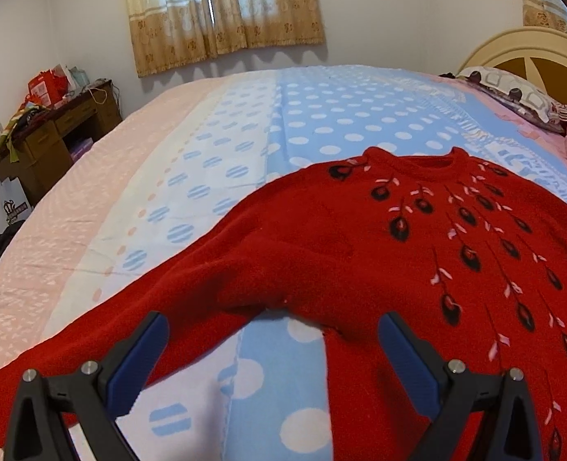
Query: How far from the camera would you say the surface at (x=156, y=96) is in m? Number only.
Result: 1.81
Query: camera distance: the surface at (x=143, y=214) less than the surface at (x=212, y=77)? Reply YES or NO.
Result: YES
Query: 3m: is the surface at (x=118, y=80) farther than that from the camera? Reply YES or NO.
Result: NO
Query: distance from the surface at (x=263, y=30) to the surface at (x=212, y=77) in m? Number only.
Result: 0.59
